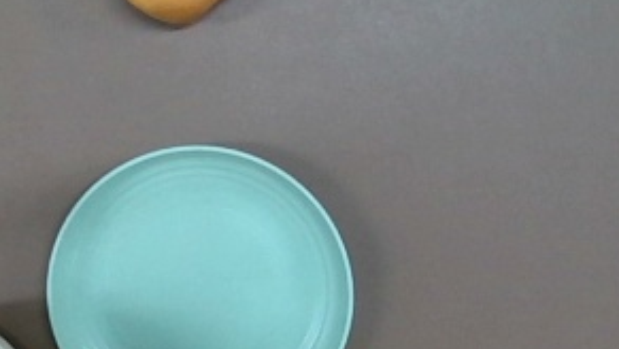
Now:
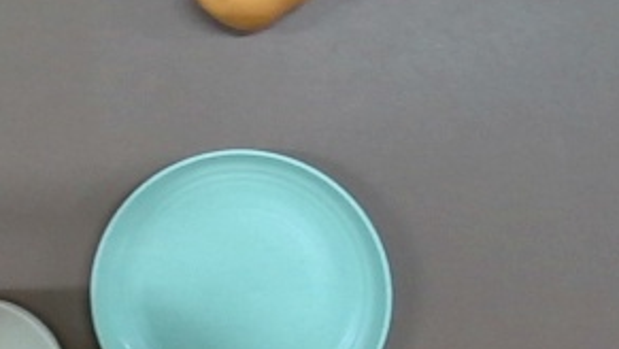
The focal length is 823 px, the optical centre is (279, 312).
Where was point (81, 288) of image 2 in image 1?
[39, 298]
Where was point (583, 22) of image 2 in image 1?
out of view
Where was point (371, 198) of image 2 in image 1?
[324, 185]
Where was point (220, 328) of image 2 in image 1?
[183, 329]
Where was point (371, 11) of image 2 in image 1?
out of view
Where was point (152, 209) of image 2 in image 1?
[101, 214]
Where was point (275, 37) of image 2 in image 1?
[211, 27]
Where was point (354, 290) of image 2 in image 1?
[315, 279]
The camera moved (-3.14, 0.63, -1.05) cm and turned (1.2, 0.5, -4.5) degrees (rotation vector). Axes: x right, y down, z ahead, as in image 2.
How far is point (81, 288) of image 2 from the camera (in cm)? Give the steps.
Same point in image 1: (39, 298)
Lens distortion: small
With the camera's turn undone = (39, 298) rotated by (-1.2, -0.5, 4.5) degrees = (32, 296)
Shift in x = 32 - 81 = -49 px
Pixels from centre = 32 - 279 = -247 px
Depth = (focal length * move right - pixels from centre * move ahead) / shift = (823 * (-3.14) - (-247) * (-1.05)) / (-49) = (-2584.22 - 259.35) / (-49) = -2843.57 / (-49) = 58.0 cm
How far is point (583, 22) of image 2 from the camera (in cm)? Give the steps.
Same point in image 1: out of view, so can't triangulate
Depth by eye ≈ 53.0 cm
